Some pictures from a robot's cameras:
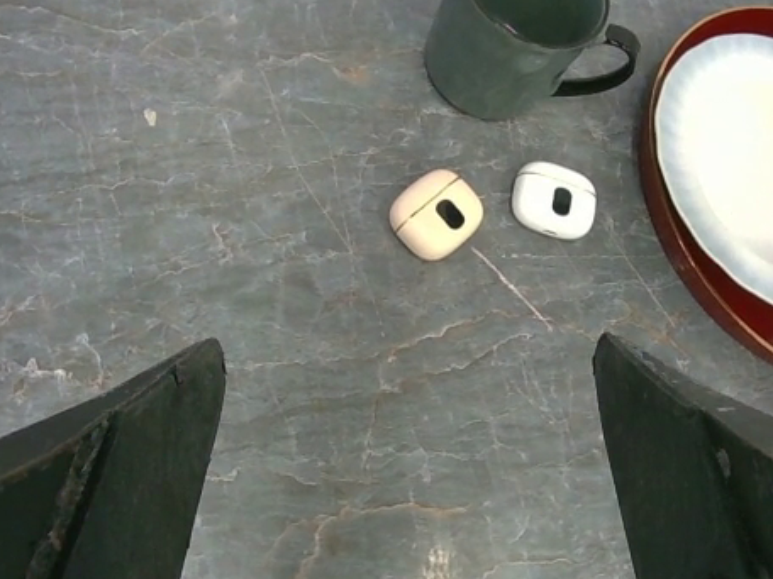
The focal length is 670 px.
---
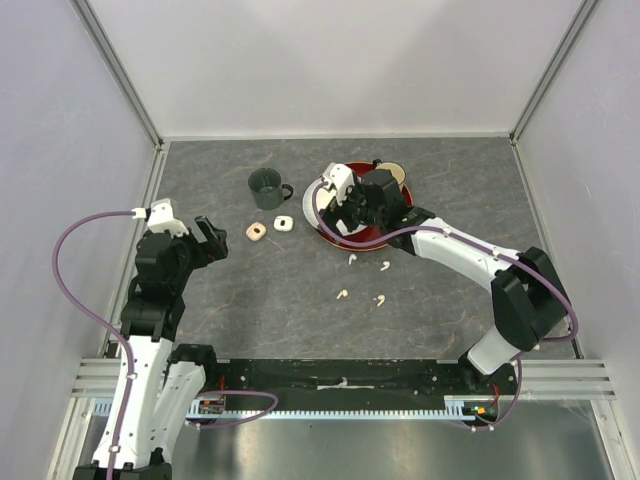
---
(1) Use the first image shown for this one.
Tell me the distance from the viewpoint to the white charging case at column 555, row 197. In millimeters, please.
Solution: 405 mm
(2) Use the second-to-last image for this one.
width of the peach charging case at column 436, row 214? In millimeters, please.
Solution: 51 mm
